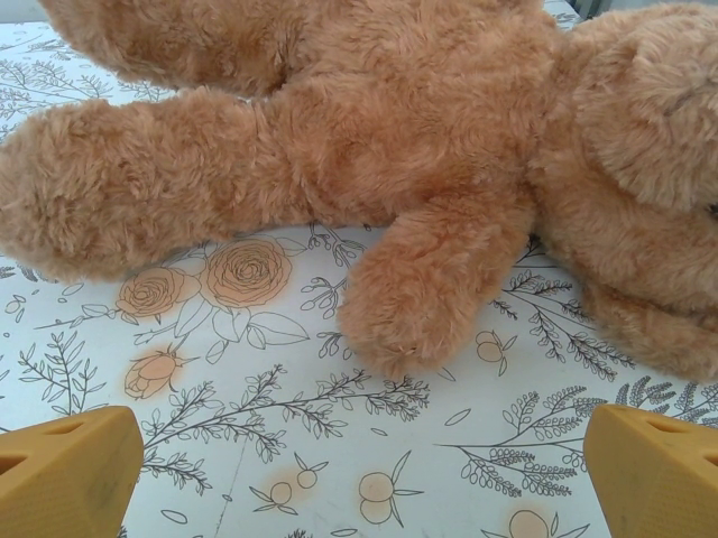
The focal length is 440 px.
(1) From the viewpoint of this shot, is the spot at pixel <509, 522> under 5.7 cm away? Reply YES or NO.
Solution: NO
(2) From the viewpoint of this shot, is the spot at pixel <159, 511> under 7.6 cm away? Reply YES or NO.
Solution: NO
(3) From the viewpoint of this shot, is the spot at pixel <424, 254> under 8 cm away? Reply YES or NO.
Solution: NO
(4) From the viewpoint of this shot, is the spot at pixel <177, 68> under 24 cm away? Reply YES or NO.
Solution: YES
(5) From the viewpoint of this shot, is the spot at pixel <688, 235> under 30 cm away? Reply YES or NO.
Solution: YES
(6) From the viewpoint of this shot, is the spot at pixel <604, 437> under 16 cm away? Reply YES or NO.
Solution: YES
